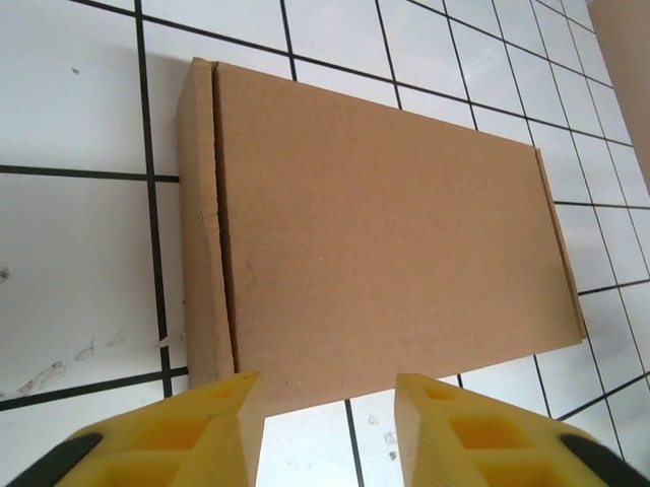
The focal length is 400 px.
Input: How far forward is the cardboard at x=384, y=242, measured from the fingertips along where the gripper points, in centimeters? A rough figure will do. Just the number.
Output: 13
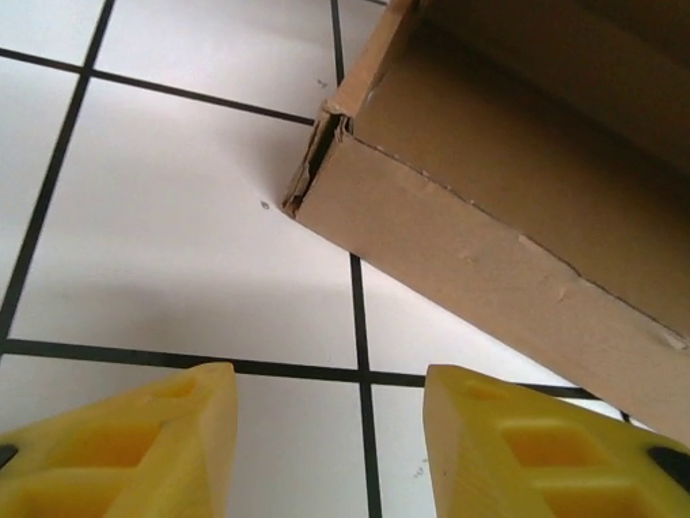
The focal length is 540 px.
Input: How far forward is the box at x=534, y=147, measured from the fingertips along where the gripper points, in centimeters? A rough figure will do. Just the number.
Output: 16
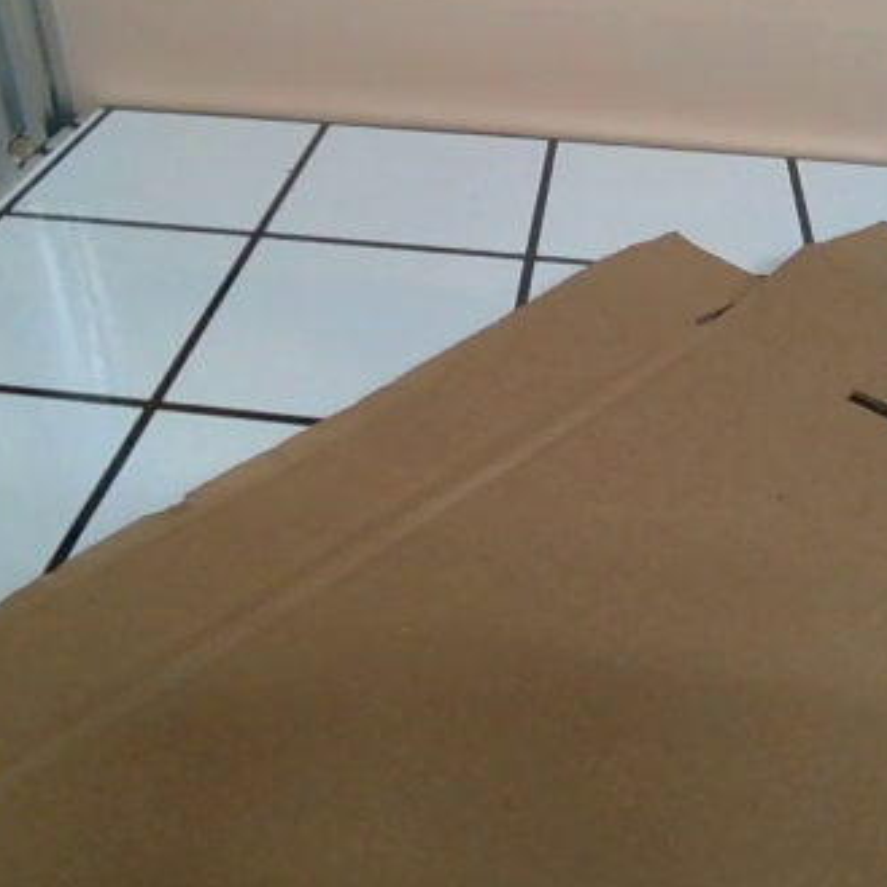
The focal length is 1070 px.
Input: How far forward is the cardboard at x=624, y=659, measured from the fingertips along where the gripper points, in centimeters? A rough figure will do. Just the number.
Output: 11
